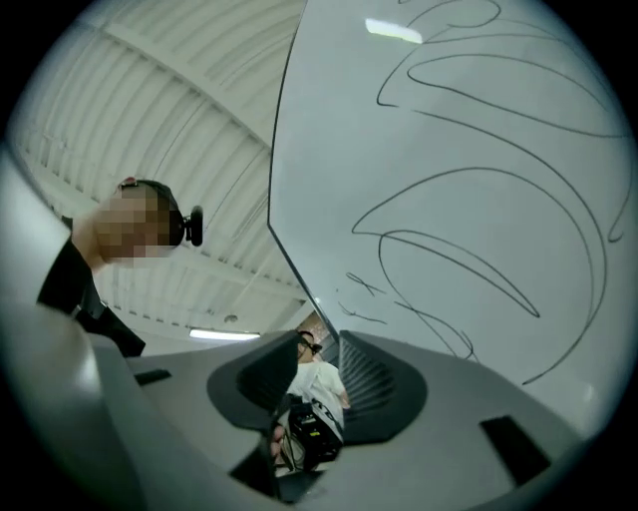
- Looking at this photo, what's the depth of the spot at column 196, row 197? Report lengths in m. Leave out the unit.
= 1.258
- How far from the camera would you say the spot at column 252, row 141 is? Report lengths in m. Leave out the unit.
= 1.229
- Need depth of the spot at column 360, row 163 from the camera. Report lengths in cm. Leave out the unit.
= 15.3
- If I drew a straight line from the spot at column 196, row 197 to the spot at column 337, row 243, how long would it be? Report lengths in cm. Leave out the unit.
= 175.2
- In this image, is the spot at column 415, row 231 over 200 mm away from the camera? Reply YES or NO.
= NO
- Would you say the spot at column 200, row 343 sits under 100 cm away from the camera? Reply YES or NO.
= NO
